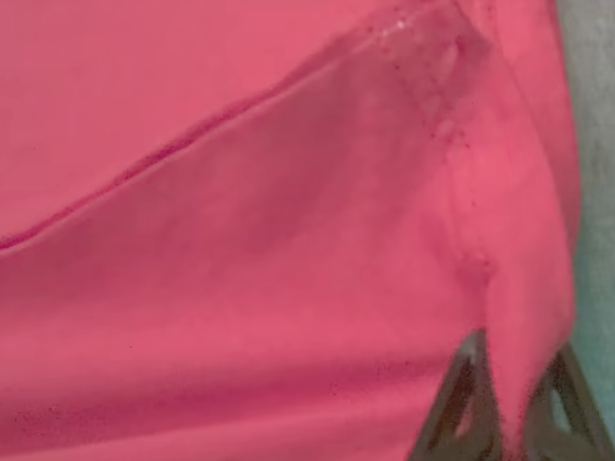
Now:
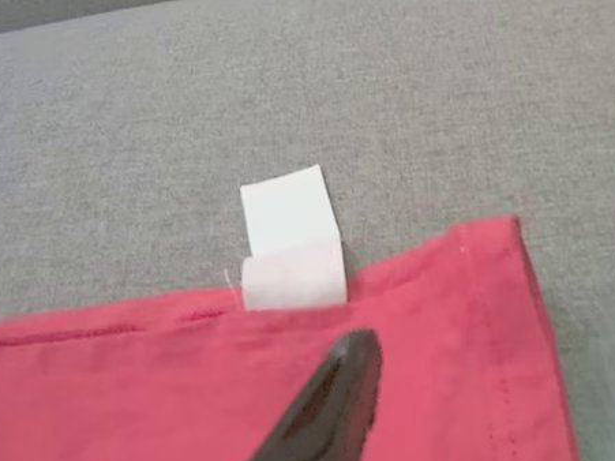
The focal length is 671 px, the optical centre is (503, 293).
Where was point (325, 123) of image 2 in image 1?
out of view
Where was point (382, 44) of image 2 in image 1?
out of view
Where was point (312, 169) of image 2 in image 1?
out of view
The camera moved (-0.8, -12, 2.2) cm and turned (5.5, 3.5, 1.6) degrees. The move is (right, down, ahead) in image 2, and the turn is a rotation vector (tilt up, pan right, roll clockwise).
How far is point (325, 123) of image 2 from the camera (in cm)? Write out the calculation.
In image 1: out of view, so can't triangulate
Depth: about 22.1 cm
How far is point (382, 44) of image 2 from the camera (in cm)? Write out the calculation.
In image 1: out of view, so can't triangulate
Depth: about 24.8 cm
